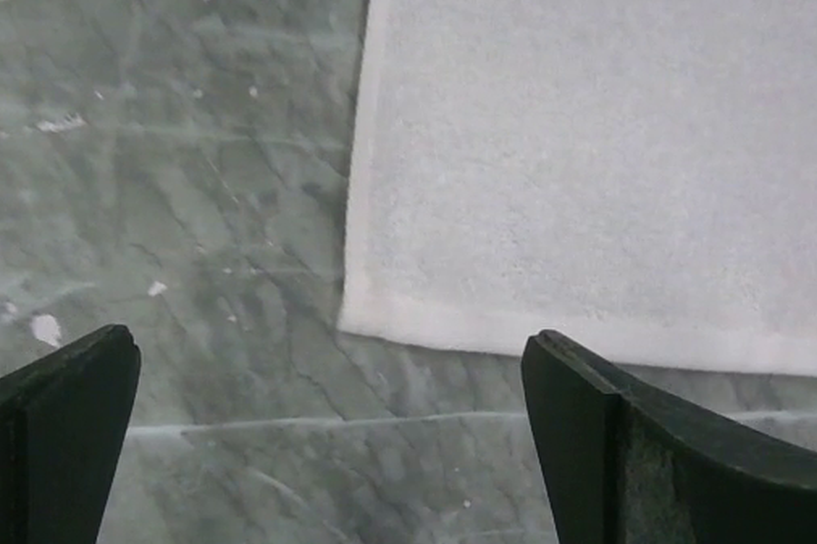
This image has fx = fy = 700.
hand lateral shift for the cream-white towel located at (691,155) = right 11.0 centimetres
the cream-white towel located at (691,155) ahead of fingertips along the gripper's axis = 8.3 centimetres
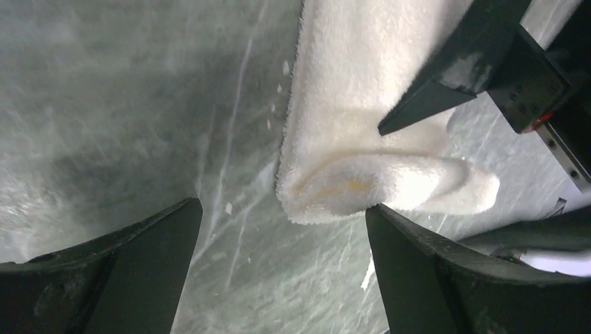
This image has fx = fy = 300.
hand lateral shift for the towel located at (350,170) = right 3.6 centimetres
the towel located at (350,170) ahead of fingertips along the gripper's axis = 2.1 centimetres
